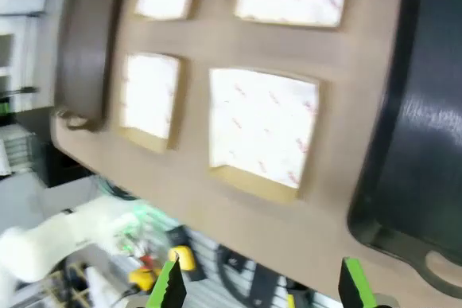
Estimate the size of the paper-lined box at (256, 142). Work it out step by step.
Actual size ≈ 14.4 cm
Opposite edges: (250, 191), (266, 73)
Size in the image = √((266 − 250)² + (191 − 73)²) = 119 px
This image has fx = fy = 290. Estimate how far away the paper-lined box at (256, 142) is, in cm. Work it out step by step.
Distance from the camera = focal length × actual size / size in the image = 290 × 14.4 / 119 = 35.1 cm
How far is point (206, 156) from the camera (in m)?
0.411
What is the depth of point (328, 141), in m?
0.316
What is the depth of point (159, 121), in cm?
43.9
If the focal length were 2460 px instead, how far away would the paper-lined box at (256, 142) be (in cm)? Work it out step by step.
Distance from the camera = focal length × actual size / size in the image = 2460 × 14.4 / 119 = 297.7 cm
